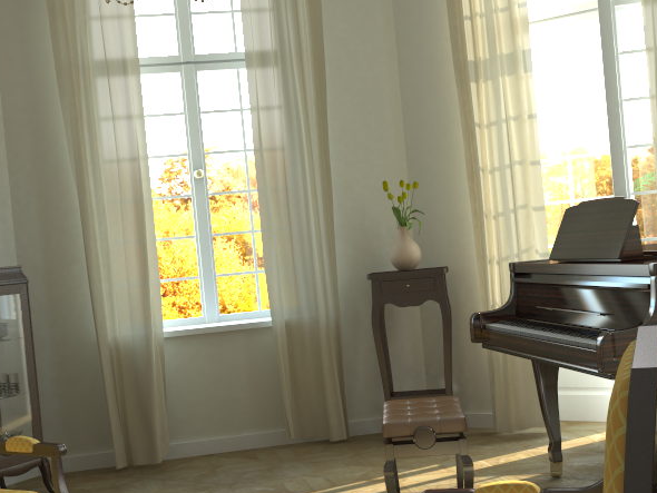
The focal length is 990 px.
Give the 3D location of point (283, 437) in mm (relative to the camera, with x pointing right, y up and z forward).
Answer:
(-309, -1310, 6726)

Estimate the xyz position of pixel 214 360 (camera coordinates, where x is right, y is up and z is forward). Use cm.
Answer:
(-77, -77, 667)

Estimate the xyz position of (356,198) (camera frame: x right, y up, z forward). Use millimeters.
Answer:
(196, 332, 6872)

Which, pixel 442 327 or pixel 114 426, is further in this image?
pixel 442 327

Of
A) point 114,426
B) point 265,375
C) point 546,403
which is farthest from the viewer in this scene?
point 265,375

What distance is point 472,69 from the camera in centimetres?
644

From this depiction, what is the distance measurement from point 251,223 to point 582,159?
2318 millimetres

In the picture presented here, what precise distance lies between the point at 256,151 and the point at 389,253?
3.87 feet

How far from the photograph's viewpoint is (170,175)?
694 cm

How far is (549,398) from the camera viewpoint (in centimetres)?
525

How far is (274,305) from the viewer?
656 centimetres

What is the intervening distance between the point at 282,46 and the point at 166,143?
3.55 feet

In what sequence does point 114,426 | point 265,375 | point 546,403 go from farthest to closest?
point 265,375 → point 114,426 → point 546,403

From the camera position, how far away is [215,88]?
7011 mm

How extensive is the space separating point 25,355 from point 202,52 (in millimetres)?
2524

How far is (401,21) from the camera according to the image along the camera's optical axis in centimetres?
691

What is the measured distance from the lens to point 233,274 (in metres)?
7.01

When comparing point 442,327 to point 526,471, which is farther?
point 442,327

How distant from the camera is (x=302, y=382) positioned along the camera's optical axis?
262 inches

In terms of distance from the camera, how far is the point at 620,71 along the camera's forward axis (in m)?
6.14

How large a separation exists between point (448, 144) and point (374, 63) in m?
0.77

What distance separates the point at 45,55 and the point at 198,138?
1169 millimetres
